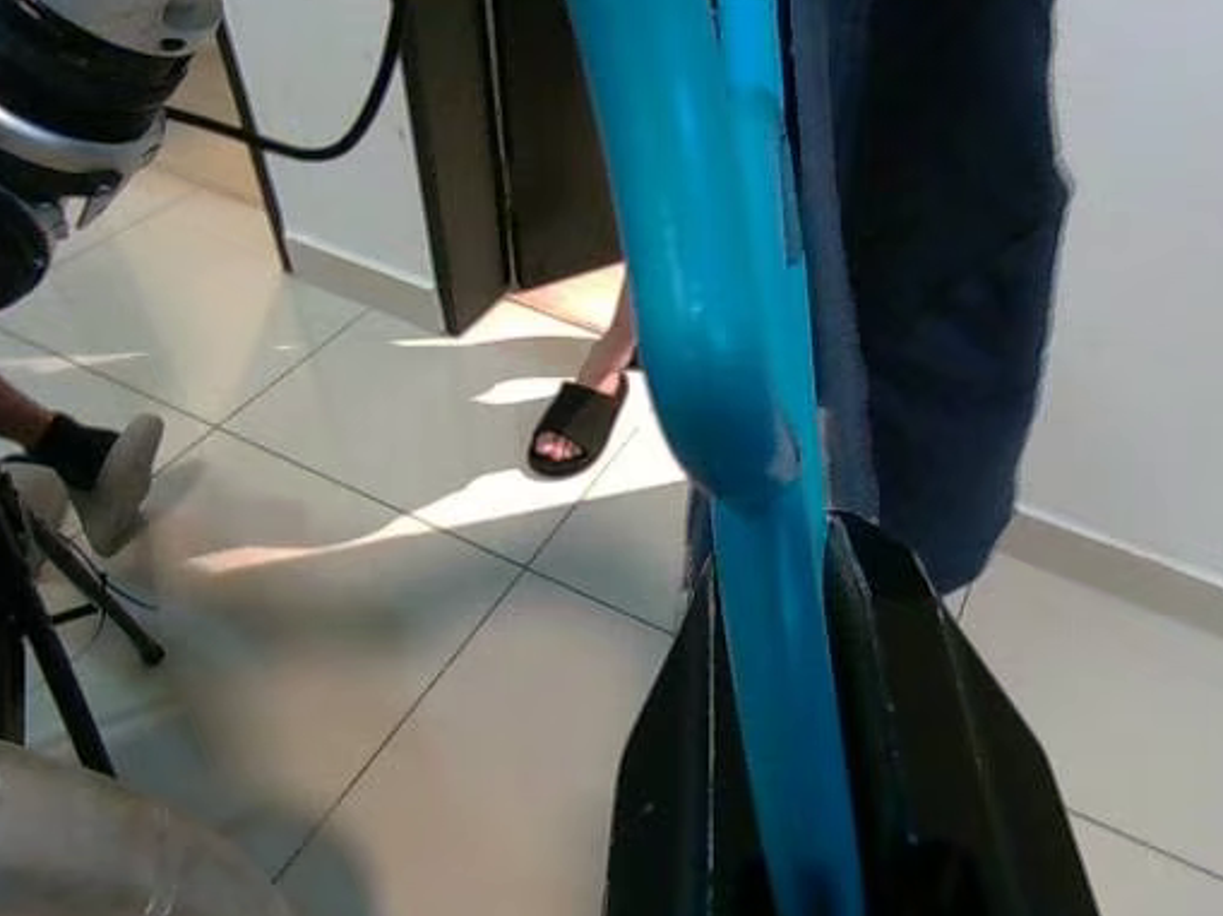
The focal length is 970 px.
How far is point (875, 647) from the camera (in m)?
0.074
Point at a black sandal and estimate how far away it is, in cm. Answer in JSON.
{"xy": [585, 417], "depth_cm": 133.0}
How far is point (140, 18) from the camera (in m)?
0.268
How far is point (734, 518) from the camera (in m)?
0.060
